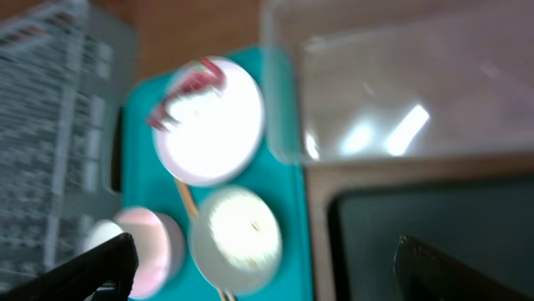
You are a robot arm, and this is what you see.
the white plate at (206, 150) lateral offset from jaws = 3 inches left
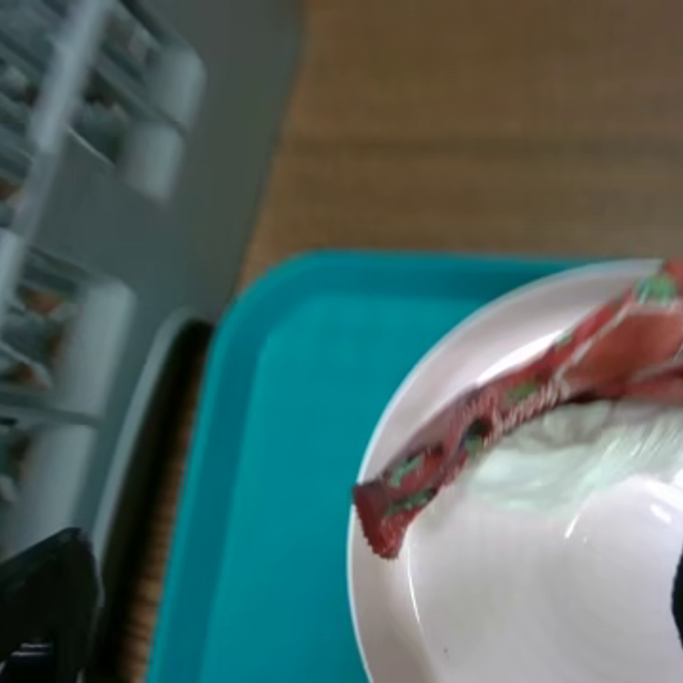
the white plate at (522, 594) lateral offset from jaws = 2 inches right
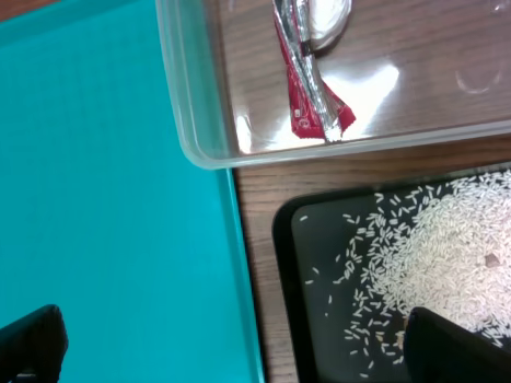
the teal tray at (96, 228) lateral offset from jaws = 5 inches left
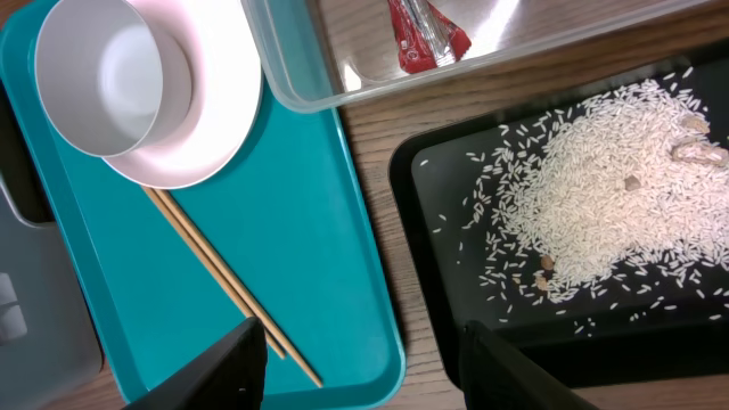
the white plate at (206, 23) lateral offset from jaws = 5 inches left
